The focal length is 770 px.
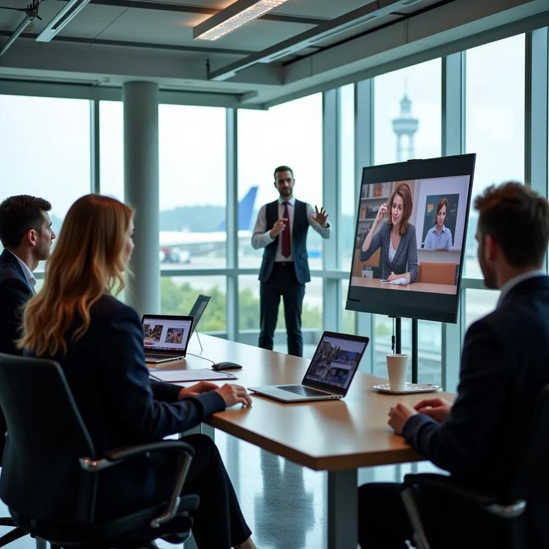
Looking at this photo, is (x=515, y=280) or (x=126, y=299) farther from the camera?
(x=126, y=299)

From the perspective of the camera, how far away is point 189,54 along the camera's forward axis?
709 cm

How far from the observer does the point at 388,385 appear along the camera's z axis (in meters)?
2.58

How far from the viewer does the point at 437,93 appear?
6.07 m

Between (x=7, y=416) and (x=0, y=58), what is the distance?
5.50 metres

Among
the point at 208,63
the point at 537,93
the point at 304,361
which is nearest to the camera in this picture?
the point at 304,361

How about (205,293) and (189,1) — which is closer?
(189,1)

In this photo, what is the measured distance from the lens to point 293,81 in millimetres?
7402

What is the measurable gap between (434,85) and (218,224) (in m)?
3.22

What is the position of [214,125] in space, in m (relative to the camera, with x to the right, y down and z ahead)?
(-0.66, -1.62, 8.43)

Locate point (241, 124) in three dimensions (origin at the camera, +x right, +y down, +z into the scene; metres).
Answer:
(-0.37, -1.64, 8.47)

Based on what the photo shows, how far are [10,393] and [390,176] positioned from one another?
2.50 metres

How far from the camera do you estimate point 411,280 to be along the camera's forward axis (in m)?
3.66

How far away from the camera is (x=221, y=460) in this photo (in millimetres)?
2287

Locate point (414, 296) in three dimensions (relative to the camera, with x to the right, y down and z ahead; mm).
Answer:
(655, 101, 3615)

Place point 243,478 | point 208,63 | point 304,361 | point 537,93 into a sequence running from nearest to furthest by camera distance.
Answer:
point 304,361
point 243,478
point 537,93
point 208,63

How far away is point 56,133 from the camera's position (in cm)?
783

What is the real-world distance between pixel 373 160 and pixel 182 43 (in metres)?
1.96

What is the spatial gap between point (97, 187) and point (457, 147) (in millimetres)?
3837

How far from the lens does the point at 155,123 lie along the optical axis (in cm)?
742

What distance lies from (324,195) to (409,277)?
13.5ft

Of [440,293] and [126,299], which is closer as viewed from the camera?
[440,293]

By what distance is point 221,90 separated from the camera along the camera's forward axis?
8.11 meters
